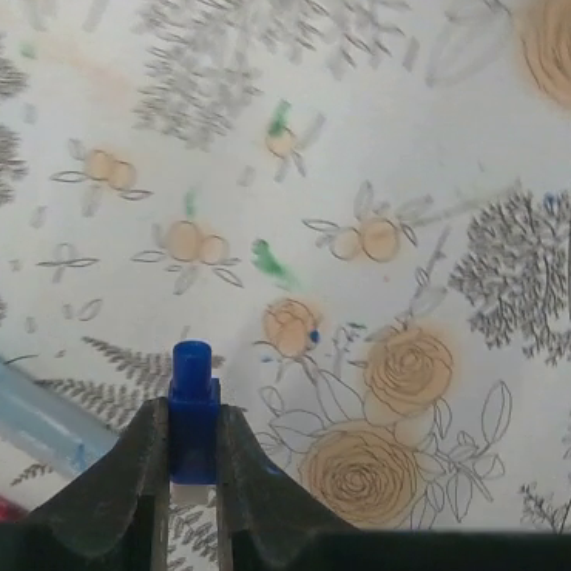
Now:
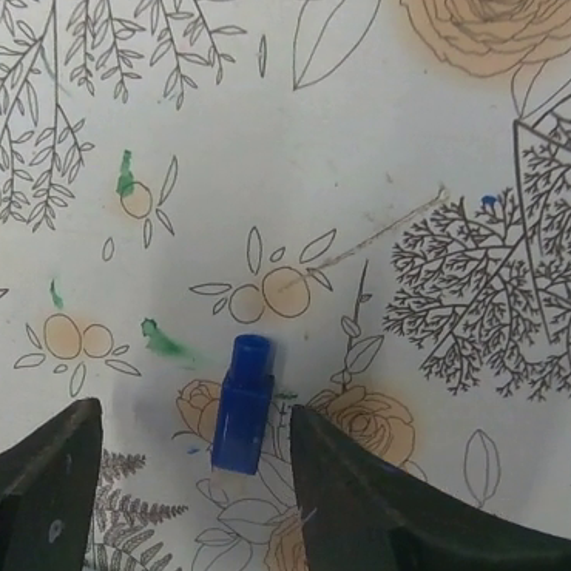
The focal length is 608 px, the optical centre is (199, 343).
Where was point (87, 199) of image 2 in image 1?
[241, 133]
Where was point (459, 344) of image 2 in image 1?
[502, 308]
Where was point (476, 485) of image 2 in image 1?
[488, 427]
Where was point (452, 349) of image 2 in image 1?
[497, 311]
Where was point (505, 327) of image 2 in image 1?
[540, 301]
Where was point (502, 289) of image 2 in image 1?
[545, 270]
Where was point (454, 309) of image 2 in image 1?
[505, 279]
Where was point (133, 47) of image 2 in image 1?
[314, 24]
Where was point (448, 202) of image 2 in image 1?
[520, 194]
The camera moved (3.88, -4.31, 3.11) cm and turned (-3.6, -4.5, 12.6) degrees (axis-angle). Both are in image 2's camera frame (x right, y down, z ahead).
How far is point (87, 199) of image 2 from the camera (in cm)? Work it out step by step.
Match in image 1: (241, 133)
Lens distortion: small
Without the rotation = (241, 133) rotated by (3.6, 4.5, -12.6) degrees = (238, 79)
Shift in x = 238 − 87 = 151 px
Pixels from centre = 238 − 199 = 39 px
Depth = (focal length × move right − pixels from centre × move ahead) / shift = (608 × 3.88 − 39 × 3.11) / 151 = (2359.04 − 121.29) / 151 = 2237.75 / 151 = 14.8 cm
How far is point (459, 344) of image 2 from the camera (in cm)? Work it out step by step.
Match in image 1: (502, 308)
Lens distortion: small
Without the rotation = (502, 308) rotated by (3.6, 4.5, -12.6) degrees = (547, 193)
Shift in y = 193 − 344 = -151 px
Pixels from centre = 193 − 343 = -150 px
Depth = (focal length × move down − pixels from centre × move ahead) / shift = (608 × (-4.31) − (-150) × 3.11) / (-151) = (-2620.48 − (-466.5)) / (-151) = -2153.98 / (-151) = 14.3 cm
